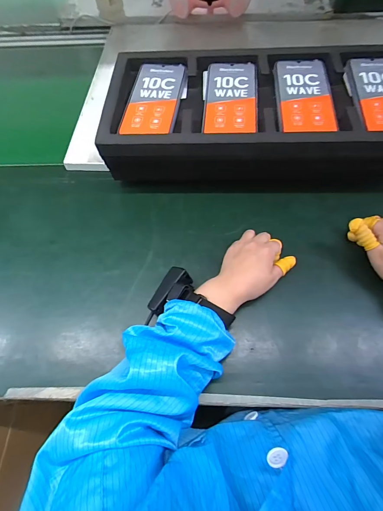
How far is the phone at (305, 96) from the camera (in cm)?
43.9
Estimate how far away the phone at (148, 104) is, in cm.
45.3
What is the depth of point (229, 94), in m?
0.441
